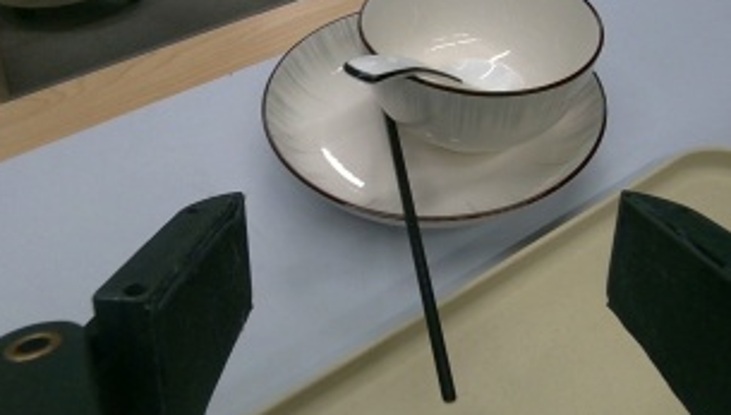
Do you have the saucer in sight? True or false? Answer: true
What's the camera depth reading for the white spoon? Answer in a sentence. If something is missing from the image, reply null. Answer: The depth at the white spoon is 197 millimetres.
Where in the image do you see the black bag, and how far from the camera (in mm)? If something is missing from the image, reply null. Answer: null
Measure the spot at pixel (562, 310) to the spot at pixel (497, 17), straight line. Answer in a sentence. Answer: The 3D distance between the spot at pixel (562, 310) and the spot at pixel (497, 17) comes to 161 millimetres.
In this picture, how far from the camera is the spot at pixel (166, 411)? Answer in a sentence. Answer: The range from the camera to the spot at pixel (166, 411) is 69 millimetres.
